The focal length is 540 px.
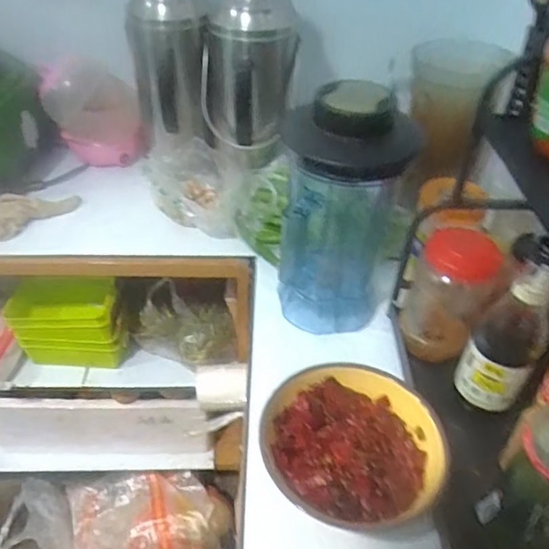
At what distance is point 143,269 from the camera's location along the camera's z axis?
886mm

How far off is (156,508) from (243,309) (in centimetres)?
59.4

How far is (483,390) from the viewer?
0.605m

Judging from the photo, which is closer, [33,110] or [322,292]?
[322,292]

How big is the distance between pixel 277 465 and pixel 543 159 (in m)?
0.385

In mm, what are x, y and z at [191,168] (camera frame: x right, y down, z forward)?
(-157, -199, 1000)

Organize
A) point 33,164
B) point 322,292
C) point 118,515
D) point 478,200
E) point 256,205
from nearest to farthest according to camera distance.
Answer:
point 478,200 → point 322,292 → point 256,205 → point 33,164 → point 118,515

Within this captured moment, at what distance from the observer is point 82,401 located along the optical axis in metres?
1.155

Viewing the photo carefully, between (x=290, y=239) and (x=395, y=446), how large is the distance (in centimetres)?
25.1

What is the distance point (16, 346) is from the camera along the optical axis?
1.036 meters

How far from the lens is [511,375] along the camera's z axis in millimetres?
583

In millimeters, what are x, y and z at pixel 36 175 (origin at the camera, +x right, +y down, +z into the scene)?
(-438, -182, 965)

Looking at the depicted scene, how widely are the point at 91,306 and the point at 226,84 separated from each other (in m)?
0.487

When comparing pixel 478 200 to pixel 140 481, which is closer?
pixel 478 200

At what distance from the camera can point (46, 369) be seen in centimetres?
109.5

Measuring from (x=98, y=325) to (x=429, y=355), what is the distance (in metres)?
0.598

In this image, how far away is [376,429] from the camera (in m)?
0.567

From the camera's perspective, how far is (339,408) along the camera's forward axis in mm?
566

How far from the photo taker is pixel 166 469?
128.0cm

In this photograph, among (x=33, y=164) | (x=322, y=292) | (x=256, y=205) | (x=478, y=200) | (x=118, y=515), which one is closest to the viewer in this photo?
(x=478, y=200)

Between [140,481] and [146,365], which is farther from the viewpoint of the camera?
[140,481]

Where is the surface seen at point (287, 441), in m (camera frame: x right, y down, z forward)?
(0.013, 0.173, 0.558)

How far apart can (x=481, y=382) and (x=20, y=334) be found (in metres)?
0.820
